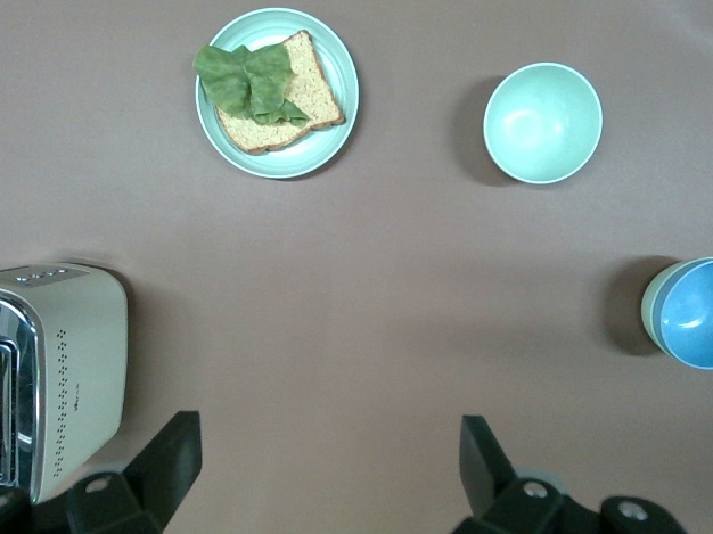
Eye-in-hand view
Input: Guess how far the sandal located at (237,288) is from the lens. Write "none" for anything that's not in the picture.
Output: none
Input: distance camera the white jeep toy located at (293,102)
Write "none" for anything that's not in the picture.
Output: none
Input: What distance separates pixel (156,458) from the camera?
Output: about 11.9 cm
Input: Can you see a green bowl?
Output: yes
